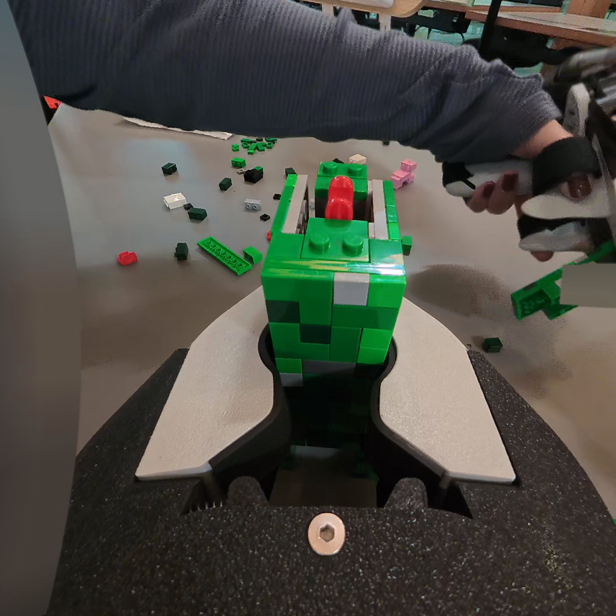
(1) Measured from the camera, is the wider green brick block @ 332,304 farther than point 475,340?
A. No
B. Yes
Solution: A.
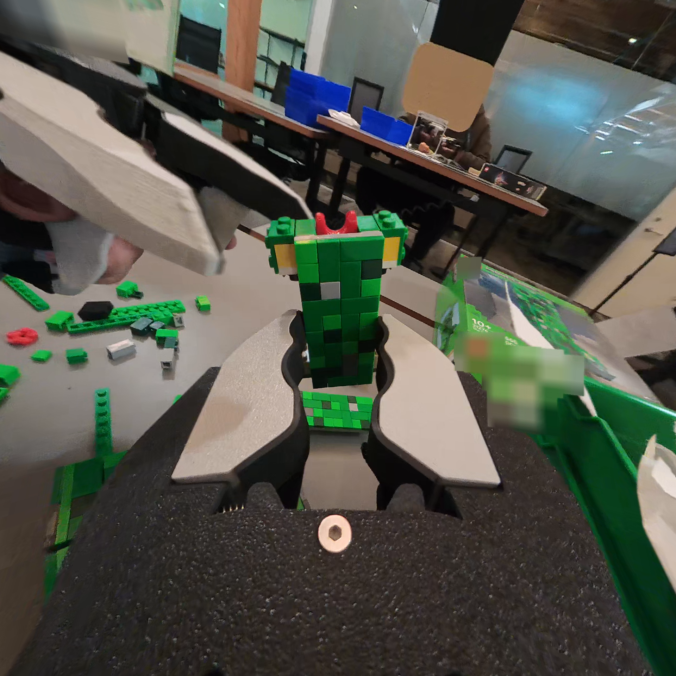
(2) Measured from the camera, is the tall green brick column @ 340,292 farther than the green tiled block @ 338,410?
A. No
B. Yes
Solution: A.
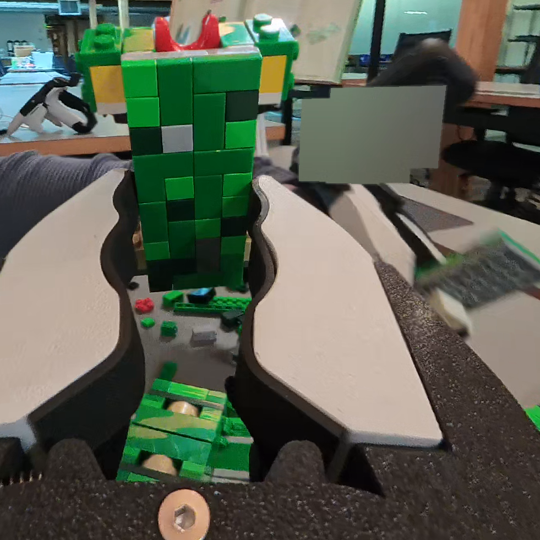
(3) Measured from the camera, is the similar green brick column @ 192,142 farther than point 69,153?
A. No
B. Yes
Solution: A.
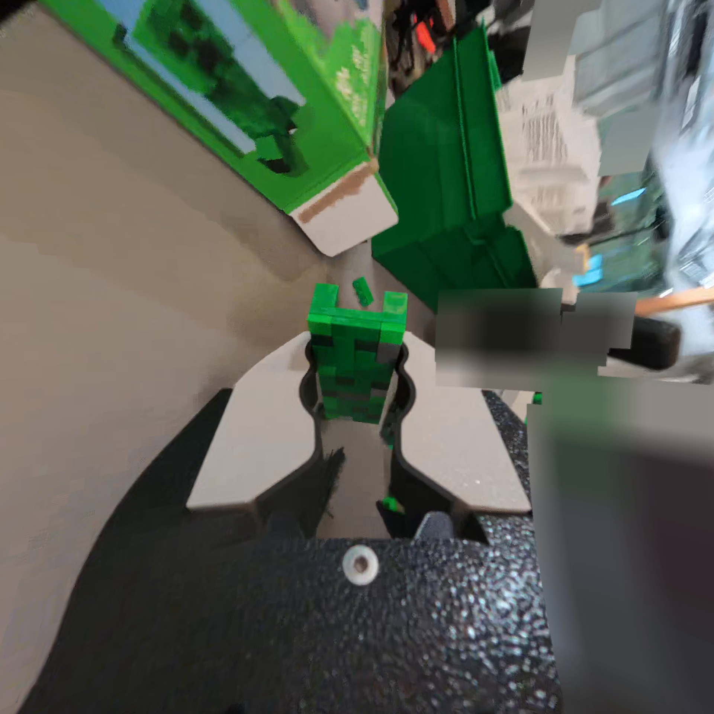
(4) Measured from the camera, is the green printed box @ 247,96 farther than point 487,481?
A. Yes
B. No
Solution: A.
